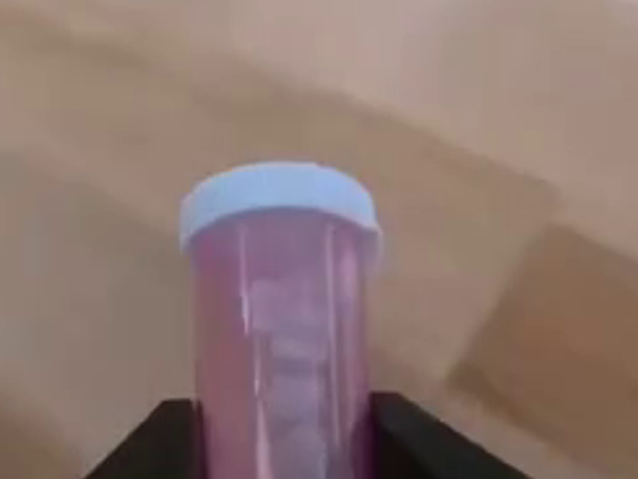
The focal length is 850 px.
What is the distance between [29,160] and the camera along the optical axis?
0.174 metres

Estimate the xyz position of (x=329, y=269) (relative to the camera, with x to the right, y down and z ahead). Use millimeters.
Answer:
(1, 4, 104)

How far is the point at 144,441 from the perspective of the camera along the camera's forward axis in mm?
88

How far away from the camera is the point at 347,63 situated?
0.179 meters

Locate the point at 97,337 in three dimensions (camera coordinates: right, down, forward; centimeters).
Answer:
(-4.1, 1.8, 15.3)

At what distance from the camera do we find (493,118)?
0.557 feet

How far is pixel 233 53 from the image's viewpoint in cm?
18.3

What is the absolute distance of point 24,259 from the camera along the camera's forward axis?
162mm

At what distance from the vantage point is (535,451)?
5.45 inches

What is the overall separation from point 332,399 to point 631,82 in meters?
0.104

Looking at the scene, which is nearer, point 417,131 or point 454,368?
point 454,368

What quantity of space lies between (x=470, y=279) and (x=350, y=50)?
0.188ft

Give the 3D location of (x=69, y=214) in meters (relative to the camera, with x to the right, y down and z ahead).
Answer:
(-0.051, -0.005, 0.166)

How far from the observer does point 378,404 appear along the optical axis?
0.341 ft

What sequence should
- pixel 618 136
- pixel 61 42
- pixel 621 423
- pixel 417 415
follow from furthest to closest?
pixel 61 42 > pixel 618 136 > pixel 621 423 > pixel 417 415

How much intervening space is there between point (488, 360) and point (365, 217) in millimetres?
49

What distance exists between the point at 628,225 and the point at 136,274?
8.9 cm

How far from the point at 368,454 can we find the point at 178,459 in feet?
0.077

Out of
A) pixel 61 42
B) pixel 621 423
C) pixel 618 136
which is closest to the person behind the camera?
pixel 621 423

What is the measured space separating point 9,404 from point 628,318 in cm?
10.9

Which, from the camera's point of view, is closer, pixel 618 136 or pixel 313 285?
pixel 313 285

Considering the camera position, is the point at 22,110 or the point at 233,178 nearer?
the point at 233,178

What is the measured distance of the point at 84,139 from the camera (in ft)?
0.575
